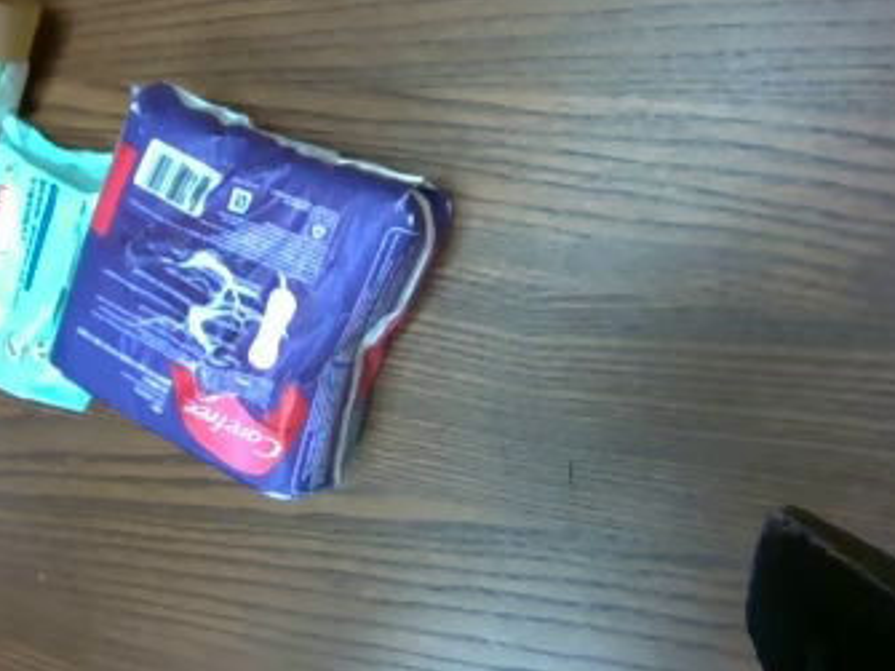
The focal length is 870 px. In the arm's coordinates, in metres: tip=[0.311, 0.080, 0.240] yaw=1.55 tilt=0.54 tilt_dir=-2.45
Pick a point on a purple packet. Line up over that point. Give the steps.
Purple packet: at (265, 239)
Where the gripper would land: (571, 308)
Error right in the picture ~ -0.103 m
Error up in the picture ~ 0.026 m
Picture right, in the arm's axes = (cos(yaw), sin(yaw)) = (cos(1.55), sin(1.55)) = (0.021, 1.000)
Picture up, in the arm's axes = (-sin(yaw), cos(yaw)) = (-1.000, 0.021)
Move = error right * picture right + error up * picture up = -0.103 * (0.021, 1.000) + 0.026 * (-1.000, 0.021) = (-0.028, -0.102) m
Goal = tip + move = (0.311, 0.080) + (-0.028, -0.102) = (0.283, -0.022) m
Length of the move = sqrt((-0.028)**2 + (-0.102)**2) = 0.106 m
Lined up to begin with (within 0.02 m)? 0.106 >= 0.02, so no
